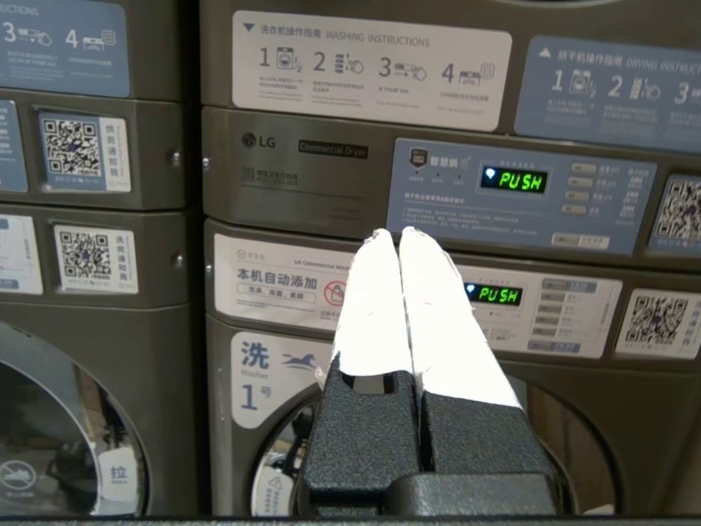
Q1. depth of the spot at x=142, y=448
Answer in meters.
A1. 0.719 m

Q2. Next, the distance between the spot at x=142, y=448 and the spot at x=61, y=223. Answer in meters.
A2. 0.353 m

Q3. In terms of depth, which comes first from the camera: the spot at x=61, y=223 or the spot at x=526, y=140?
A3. the spot at x=526, y=140

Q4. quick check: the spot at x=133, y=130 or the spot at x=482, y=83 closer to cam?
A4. the spot at x=482, y=83

